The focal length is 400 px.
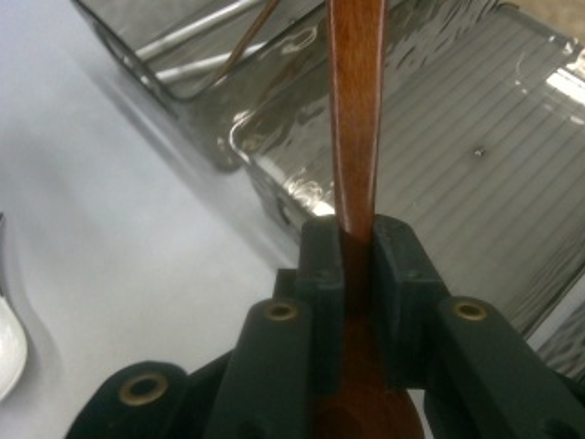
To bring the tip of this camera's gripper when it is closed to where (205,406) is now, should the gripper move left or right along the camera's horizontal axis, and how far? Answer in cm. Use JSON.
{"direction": "left", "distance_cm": 3.0}

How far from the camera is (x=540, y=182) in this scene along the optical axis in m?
0.24

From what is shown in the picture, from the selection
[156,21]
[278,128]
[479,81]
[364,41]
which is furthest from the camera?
[156,21]

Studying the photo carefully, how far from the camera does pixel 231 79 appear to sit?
212 millimetres

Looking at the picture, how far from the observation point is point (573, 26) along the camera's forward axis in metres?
0.28

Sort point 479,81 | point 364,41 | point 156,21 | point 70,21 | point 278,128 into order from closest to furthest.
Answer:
point 364,41 → point 278,128 → point 479,81 → point 156,21 → point 70,21

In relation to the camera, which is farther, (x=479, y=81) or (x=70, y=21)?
(x=70, y=21)

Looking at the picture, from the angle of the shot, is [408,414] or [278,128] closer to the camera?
[408,414]

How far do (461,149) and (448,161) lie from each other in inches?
0.53

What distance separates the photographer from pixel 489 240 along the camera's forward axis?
0.762 feet

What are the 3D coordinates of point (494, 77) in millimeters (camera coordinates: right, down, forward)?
(147, -103, 278)

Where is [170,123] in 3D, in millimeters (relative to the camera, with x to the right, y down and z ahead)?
(-89, -71, 300)

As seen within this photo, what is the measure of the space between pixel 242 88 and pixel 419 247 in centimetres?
16.8

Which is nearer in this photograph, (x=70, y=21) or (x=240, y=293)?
(x=240, y=293)

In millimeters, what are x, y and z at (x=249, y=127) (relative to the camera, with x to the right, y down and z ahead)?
(-21, -46, 200)

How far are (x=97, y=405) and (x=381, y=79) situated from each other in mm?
73

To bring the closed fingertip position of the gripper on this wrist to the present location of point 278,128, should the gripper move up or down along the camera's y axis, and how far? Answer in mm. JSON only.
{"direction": "up", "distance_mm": 56}

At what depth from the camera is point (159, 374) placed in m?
0.06

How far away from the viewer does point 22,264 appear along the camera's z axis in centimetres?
26.9

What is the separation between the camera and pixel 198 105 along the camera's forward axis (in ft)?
0.69

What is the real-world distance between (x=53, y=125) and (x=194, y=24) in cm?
13.5

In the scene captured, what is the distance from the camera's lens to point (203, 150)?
260mm

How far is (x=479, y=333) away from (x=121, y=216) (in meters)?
0.26

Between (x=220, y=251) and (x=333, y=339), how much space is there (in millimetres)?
189

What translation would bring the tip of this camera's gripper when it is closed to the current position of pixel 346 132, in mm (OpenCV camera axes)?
(-5, -24, -30)

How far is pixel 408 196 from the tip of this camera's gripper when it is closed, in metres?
0.15

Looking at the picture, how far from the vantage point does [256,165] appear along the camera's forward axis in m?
0.19
